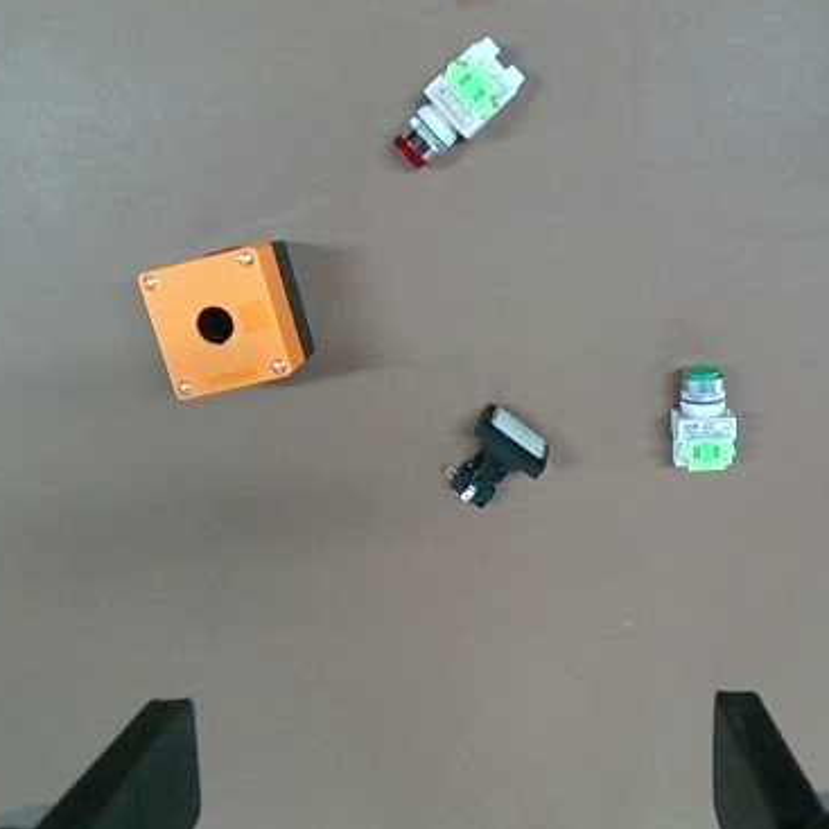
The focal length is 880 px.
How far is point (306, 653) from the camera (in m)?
0.62
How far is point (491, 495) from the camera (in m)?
0.58
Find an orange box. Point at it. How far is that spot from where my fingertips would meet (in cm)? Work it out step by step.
Where the fingertips would meet: at (462, 713), depth ≈ 16.4 cm
Orange box: at (227, 315), depth ≈ 51.5 cm
Ahead = object depth − fingertip depth = 51.5 − 16.4 = 35.1 cm
Right of the fingertips ≈ -16.1 cm
Down from the fingertips ≈ -10.2 cm
Distance = √(ahead² + right² + down²) = √(35.1² + (-16.1)² + (-10.2)²) = 39.9 cm
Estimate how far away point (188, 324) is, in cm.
50.4
